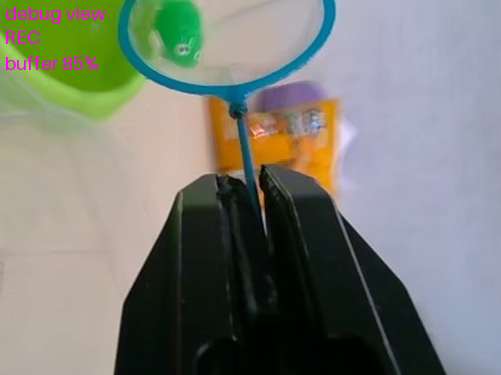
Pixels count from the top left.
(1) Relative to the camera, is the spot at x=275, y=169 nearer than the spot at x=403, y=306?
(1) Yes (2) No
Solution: 2
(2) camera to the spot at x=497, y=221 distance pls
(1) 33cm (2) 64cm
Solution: 2
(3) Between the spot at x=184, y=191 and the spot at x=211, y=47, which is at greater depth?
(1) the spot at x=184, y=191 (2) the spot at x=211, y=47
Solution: 2
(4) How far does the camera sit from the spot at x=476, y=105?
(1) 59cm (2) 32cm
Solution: 1
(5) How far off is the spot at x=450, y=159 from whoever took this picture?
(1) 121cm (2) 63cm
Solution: 2
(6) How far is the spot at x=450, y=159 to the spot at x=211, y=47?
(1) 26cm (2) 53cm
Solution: 2
